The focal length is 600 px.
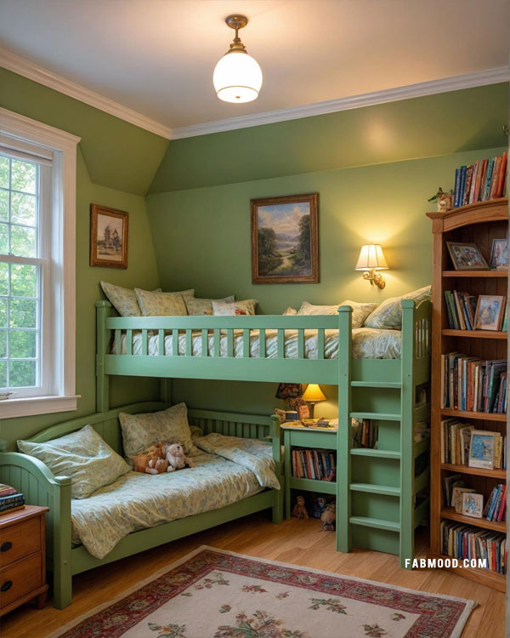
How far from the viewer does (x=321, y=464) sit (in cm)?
397

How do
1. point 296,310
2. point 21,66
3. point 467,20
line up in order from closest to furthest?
point 467,20 → point 21,66 → point 296,310

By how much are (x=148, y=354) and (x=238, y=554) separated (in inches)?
55.5

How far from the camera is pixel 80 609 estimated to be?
2.76m

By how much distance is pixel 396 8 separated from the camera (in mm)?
2703

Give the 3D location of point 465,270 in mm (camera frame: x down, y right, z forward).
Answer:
(-274, 1178, 3348)

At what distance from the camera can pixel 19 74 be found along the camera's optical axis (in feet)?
11.0

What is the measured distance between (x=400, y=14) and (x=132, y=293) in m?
2.54

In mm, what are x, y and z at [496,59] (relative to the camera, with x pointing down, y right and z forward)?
(-1390, 1294, 3199)

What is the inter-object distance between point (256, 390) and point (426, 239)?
5.52ft

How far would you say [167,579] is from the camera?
3.07 metres

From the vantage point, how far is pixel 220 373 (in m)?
3.71

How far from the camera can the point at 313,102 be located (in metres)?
3.87

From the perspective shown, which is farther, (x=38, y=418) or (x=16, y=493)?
(x=38, y=418)

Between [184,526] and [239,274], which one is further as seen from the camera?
[239,274]

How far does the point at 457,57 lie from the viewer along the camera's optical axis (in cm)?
319

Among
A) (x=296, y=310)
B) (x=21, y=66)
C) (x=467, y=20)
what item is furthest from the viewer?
(x=296, y=310)

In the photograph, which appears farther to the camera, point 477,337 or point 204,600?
point 477,337

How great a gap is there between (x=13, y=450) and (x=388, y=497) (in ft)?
7.20

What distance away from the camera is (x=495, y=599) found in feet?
9.43

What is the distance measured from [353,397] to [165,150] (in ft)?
7.83

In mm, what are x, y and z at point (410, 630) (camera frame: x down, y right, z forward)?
(1335, 669, 2562)

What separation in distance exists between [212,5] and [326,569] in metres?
2.86
